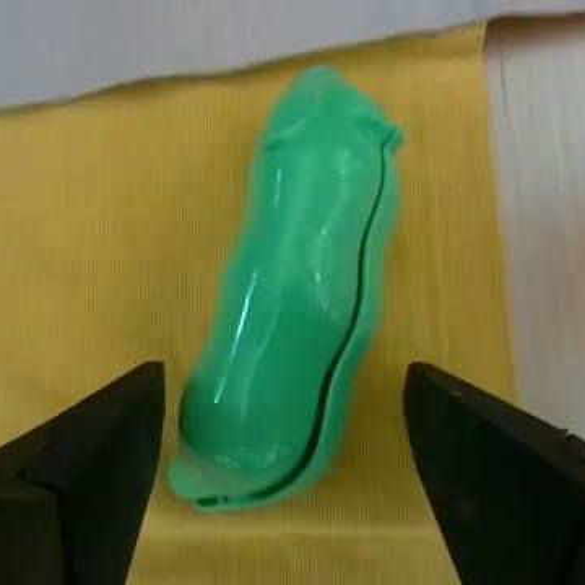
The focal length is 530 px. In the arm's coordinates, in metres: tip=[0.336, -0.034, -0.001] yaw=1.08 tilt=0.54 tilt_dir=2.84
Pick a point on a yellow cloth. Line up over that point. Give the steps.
Yellow cloth: at (62, 208)
Going straight down, the gripper lands at: (280, 389)
Error right in the image ≈ -0.051 m
Error up in the image ≈ 0.042 m
Image right, in the arm's axes = (cos(yaw), sin(yaw)) = (cos(1.08), sin(1.08)) = (0.471, 0.882)
Image up, in the arm's axes = (-sin(yaw), cos(yaw)) = (-0.882, 0.471)
Move = error right * image right + error up * image up = -0.051 * (0.471, 0.882) + 0.042 * (-0.882, 0.471) = (-0.061, -0.025) m
Goal = tip + move = (0.336, -0.034) + (-0.061, -0.025) = (0.275, -0.059) m
Distance to move = sqrt((-0.061)^2 + (-0.025)^2) = 0.066 m
Lined up to begin with (within 0.02 m)? 0.066 >= 0.02, so no
